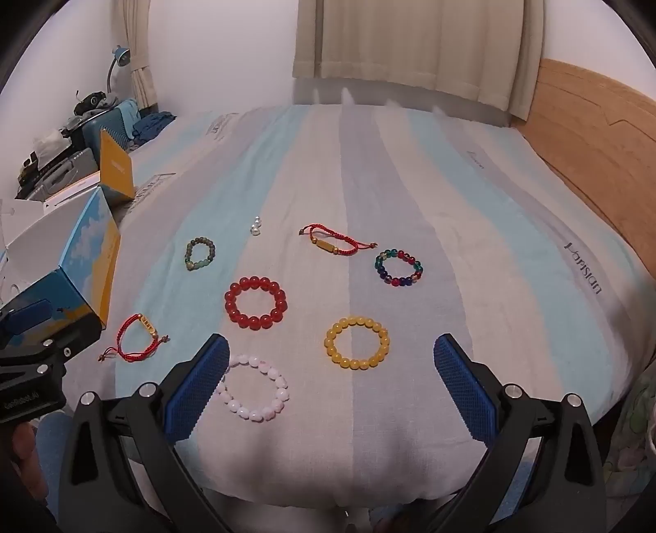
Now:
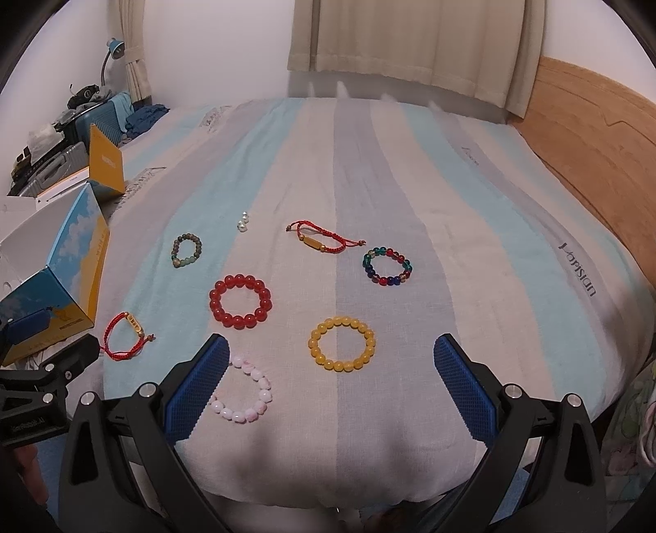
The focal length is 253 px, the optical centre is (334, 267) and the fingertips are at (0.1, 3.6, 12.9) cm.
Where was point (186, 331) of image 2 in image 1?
[199, 332]
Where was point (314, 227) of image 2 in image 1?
[327, 230]
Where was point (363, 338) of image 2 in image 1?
[378, 337]
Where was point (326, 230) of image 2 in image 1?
[338, 233]
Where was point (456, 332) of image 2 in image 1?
[465, 332]
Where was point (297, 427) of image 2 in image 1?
[309, 428]
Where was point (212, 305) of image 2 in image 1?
[227, 306]
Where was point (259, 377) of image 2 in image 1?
[276, 376]
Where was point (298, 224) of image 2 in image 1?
[311, 227]
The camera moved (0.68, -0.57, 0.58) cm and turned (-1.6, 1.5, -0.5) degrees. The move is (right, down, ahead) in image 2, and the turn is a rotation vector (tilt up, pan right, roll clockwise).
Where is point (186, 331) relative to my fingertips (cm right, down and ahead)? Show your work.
In image 1: (199, 332)
Lens distortion: too large to triangulate
Estimated depth ≈ 24.5 cm
Right of the camera ≈ -16.8 cm
Down from the camera ≈ 7.2 cm
From the fingertips = (right, down, depth) - fingertips = (-16.8, 7.2, 24.5) - (0.1, 3.6, 12.9) = (-16.9, 3.6, 11.6) cm
If I closed now, would that point be between the fingertips? no
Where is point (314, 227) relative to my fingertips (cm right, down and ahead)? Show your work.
In image 1: (327, 230)
Lens distortion: small
Without the rotation = (327, 230) rotated by (1.6, -1.5, 0.5) degrees = (321, 223)
Parallax in x = 321 - 314 = 7 px, too small to triangulate
Estimated depth ≈ 35.9 cm
Right of the camera = (x - centre x) * depth / focal length = (314 - 334) * 35.9 / 253 = -2.8 cm
Down from the camera = (y - centre y) * depth / focal length = (227 - 267) * 35.9 / 253 = -5.7 cm
From the fingertips = (right, down, depth) - fingertips = (-2.8, -5.7, 35.9) - (0.1, 3.6, 12.9) = (-2.9, -9.3, 23.0) cm
If I closed now, would that point be between the fingertips? no
